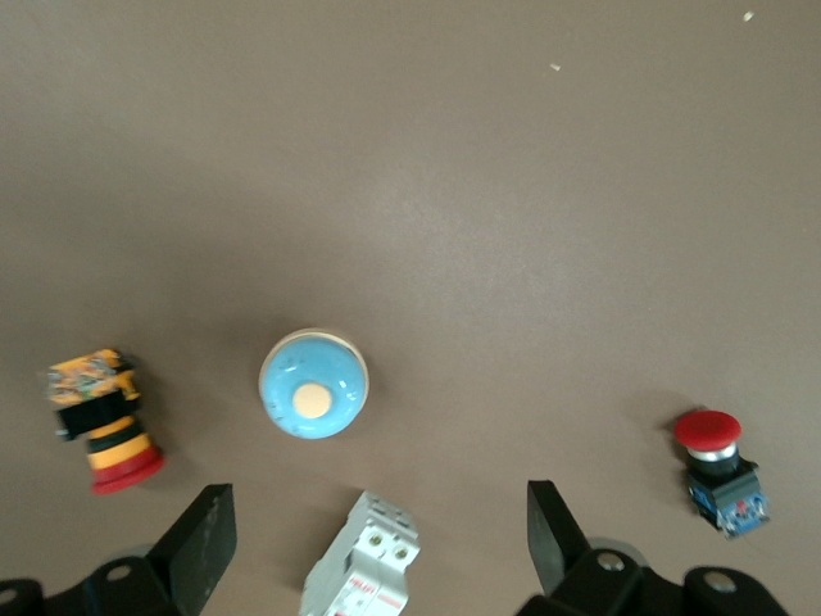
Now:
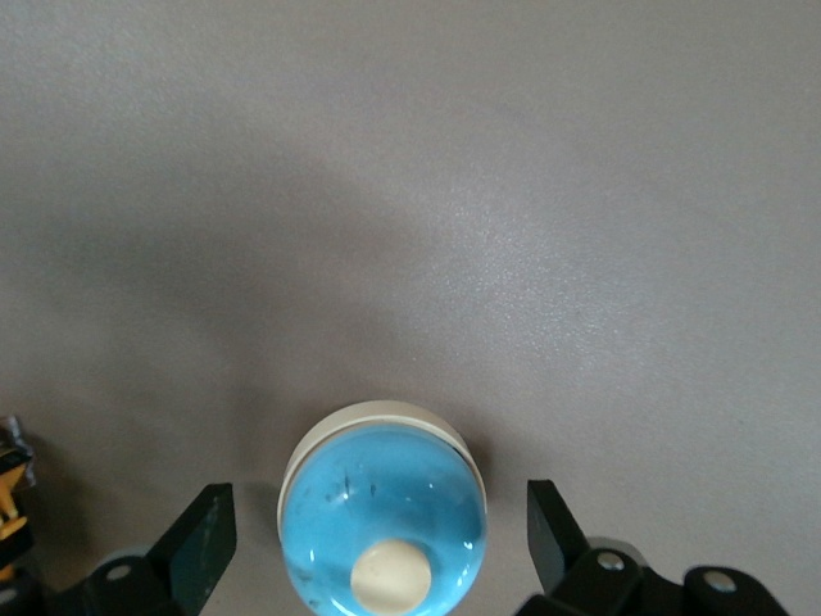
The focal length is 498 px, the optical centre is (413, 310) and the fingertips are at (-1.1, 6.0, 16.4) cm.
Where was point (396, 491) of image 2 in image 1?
[315, 364]
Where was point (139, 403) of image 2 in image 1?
[186, 335]
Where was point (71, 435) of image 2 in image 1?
[153, 354]
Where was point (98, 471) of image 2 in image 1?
[168, 373]
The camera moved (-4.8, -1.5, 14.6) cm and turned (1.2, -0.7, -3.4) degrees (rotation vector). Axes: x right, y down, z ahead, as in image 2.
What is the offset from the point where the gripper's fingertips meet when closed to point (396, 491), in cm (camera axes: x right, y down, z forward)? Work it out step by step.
Same point in image 1: (315, 364)
Lens distortion: small
With the camera's turn undone = (315, 364) rotated by (-1.2, 0.7, 3.4) degrees = (318, 369)
Shift in y = 369 − 491 = -122 px
Pixels from centre = 369 − 310 = 59 px
Depth = (focal length × move down − pixels from centre × move ahead) / shift = (498 × (-1.5) − 59 × 14.6) / (-122) = (-747 − 861.4) / (-122) = -1608.4 / (-122) = 13.2 cm
Right of the camera = (x − centre x) × depth / focal length = (396 − 413) × 13.2 / 498 = -0.5 cm
Down from the camera = (y − centre y) × depth / focal length = (491 − 310) × 13.2 / 498 = 4.8 cm
From the fingertips = (right, down, depth) − fingertips = (-0.5, 4.8, 13.2) − (-1.1, 6.0, 16.4) = (0.6, -1.2, -3.2) cm
Between the fingers? maybe
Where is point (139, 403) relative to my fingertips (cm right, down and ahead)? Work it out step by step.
Same point in image 1: (186, 335)
Lens distortion: small
With the camera's turn undone = (186, 335) rotated by (-1.2, 0.7, 3.4) degrees = (192, 332)
Shift in y = 332 − 403 = -71 px
Pixels from centre = 332 − 310 = 22 px
Depth = (focal length × move down − pixels from centre × move ahead) / shift = (498 × (-1.5) − 22 × 14.6) / (-71) = (-747 − 321.2) / (-71) = -1068.2 / (-71) = 15.0 cm
Right of the camera = (x − centre x) × depth / focal length = (139 − 413) × 15.0 / 498 = -8.3 cm
Down from the camera = (y − centre y) × depth / focal length = (403 − 310) × 15.0 / 498 = 2.8 cm
From the fingertips = (right, down, depth) − fingertips = (-8.3, 2.8, 15.0) − (-1.1, 6.0, 16.4) = (-7.2, -3.2, -1.4) cm
Between the fingers? no
